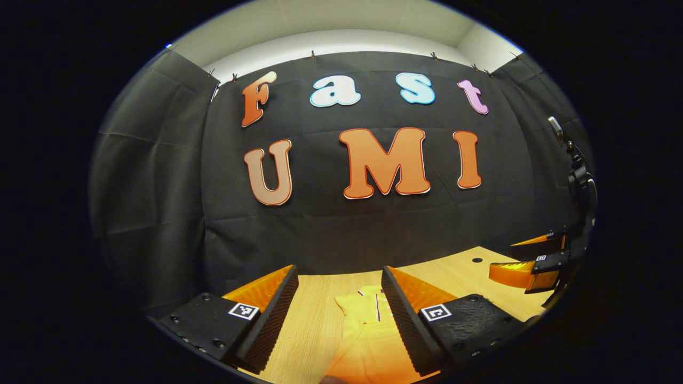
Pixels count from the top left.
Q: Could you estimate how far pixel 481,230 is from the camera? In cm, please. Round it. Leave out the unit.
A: 71
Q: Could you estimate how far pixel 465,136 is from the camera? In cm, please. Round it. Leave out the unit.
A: 66
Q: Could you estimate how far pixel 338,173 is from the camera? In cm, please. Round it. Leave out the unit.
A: 73
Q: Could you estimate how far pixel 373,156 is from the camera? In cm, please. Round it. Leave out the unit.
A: 70
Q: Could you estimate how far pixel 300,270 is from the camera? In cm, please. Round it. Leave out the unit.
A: 77
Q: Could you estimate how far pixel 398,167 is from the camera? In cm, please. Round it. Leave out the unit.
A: 70
